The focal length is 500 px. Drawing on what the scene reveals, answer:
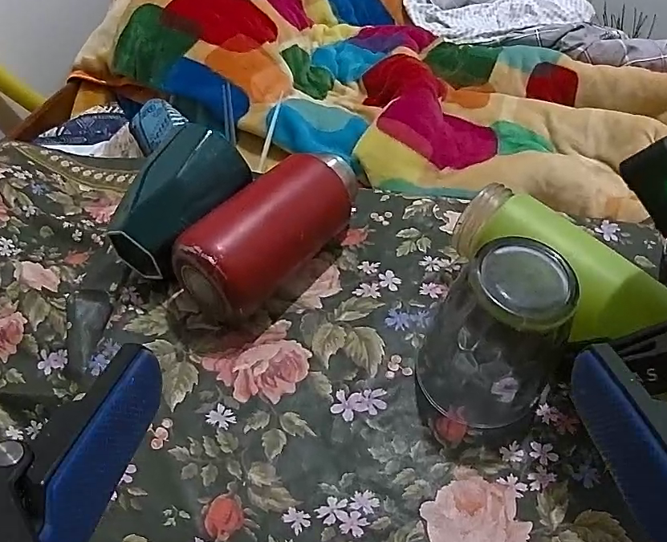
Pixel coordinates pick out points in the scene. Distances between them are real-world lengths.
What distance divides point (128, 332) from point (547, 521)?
0.826ft

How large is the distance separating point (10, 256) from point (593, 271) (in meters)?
0.441

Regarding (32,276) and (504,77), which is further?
(504,77)

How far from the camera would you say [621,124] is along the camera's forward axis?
1.918 feet

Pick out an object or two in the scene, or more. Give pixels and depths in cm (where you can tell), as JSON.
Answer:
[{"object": "glass jar", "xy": [495, 335]}, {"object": "cloth", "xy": [286, 535], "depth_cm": 20.5}, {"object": "red flask", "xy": [262, 238], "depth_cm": 26.6}, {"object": "dark teal cup", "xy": [174, 198], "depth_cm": 27.7}]

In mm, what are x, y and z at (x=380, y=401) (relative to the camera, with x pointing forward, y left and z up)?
(254, -24, -69)

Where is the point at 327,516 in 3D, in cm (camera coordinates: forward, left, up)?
(21.2, 0.4, -11.6)

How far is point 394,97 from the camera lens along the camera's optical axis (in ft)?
1.958

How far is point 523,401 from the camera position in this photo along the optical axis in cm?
23.1

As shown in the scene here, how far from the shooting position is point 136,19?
64.8cm

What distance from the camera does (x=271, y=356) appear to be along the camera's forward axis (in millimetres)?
273

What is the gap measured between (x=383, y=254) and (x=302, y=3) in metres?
0.678

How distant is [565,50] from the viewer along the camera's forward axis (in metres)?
0.713

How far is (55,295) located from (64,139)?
0.376m

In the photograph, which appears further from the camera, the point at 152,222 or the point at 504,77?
the point at 504,77

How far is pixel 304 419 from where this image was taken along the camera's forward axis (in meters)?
0.247

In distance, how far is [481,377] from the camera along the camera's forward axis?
0.219 meters

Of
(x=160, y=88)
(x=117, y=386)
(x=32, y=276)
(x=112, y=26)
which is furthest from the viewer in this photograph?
(x=112, y=26)
